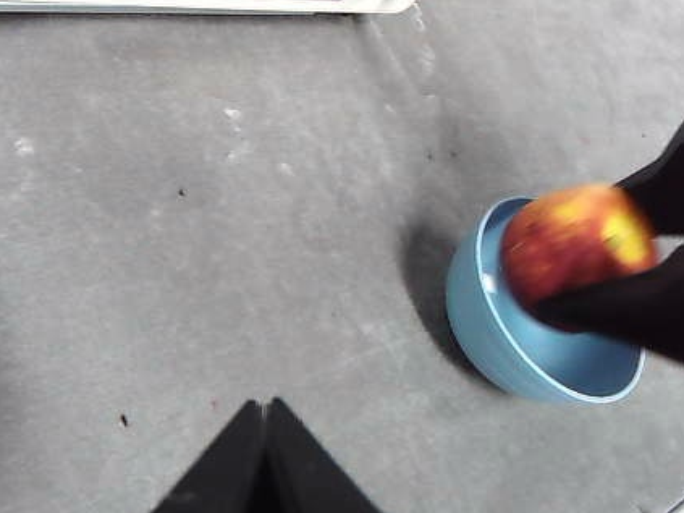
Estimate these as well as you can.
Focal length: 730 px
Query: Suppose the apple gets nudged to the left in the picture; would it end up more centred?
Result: yes
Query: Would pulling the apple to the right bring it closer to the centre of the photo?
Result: no
